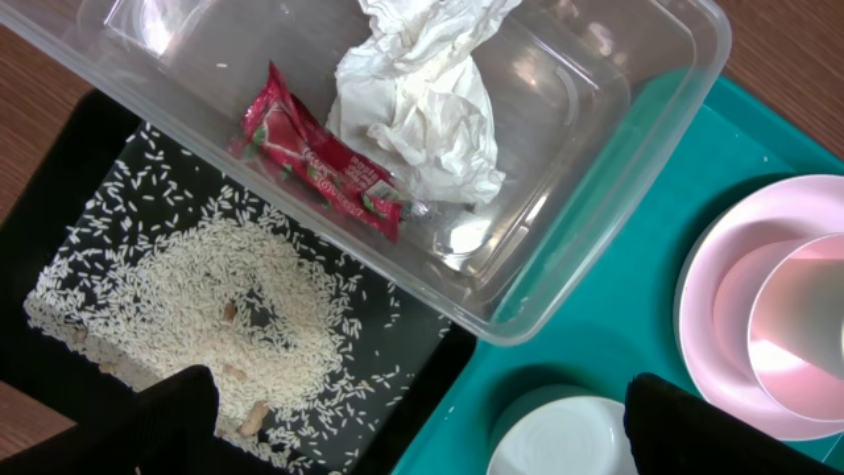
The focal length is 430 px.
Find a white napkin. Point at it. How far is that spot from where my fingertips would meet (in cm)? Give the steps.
Where the fingertips would meet: pixel (420, 390), depth ≈ 9.5 cm
White napkin: pixel (412, 111), depth ≈ 25.2 cm
Forward = object depth - fingertip depth = 25.2 - 9.5 = 15.7 cm
Right of the fingertips ≈ -0.6 cm
Down from the fingertips ≈ -10.9 cm
Straight-line distance = √(forward² + right² + down²) = √(15.7² + (-0.6)² + (-10.9)²) = 19.1 cm
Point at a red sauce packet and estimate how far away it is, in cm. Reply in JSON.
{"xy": [282, 129], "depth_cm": 25.6}
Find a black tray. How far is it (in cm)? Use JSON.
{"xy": [50, 374], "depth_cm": 28.6}
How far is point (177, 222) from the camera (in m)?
0.283
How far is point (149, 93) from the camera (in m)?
0.223
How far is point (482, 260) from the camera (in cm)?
29.7
